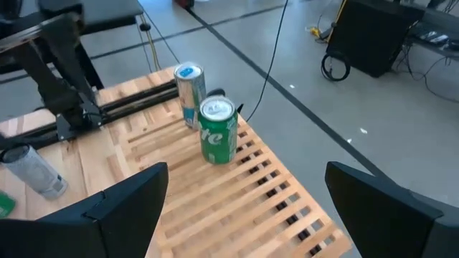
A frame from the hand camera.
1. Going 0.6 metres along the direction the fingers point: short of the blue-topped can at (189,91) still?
No.
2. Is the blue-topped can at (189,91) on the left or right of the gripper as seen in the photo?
left
